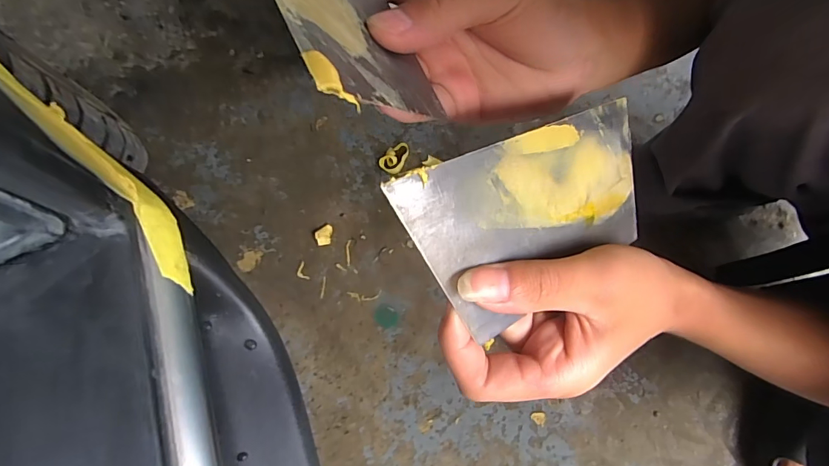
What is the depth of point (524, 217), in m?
0.179
